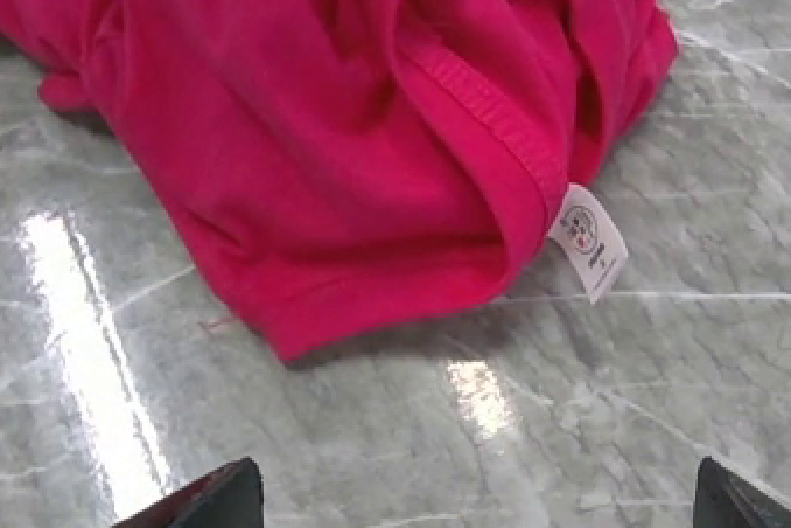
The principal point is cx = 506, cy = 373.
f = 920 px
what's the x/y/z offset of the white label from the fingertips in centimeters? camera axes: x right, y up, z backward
(3.0, 6.3, -14.1)
